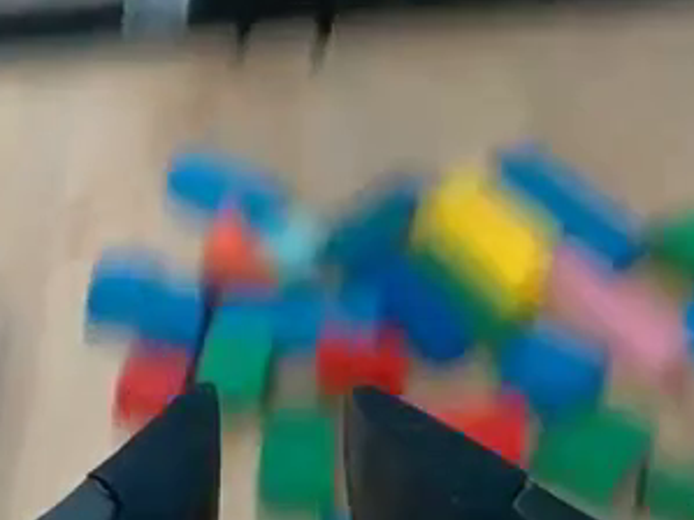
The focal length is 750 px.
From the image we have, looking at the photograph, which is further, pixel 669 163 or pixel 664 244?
pixel 669 163

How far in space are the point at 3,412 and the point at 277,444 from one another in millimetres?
129

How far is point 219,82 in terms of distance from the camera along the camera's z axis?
521 millimetres

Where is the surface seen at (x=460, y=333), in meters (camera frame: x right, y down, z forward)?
(0.049, 0.033, 0.349)

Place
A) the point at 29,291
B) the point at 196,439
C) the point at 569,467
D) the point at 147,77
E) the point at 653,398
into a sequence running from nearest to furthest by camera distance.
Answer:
the point at 196,439, the point at 569,467, the point at 653,398, the point at 29,291, the point at 147,77

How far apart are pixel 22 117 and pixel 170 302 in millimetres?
234

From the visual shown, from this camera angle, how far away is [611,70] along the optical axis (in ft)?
1.765

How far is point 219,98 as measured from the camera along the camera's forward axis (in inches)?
19.94

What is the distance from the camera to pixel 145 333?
1.114 feet

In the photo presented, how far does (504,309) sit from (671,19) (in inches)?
13.33

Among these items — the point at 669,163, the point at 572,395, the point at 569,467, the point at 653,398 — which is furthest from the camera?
the point at 669,163

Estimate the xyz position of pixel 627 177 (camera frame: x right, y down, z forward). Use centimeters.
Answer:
(15.3, -4.5, 45.6)

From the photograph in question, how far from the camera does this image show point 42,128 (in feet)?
1.569

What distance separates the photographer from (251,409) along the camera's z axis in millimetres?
316

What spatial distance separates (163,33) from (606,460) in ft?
1.405

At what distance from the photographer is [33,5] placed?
572 mm

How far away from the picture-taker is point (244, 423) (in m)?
0.321

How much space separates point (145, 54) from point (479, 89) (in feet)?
0.782

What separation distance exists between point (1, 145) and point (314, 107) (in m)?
0.207

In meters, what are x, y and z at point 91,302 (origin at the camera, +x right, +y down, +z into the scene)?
(-0.123, 0.020, 0.348)

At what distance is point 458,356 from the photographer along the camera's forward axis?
34.1cm

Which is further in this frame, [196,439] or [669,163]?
[669,163]

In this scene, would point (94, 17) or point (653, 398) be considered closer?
point (653, 398)
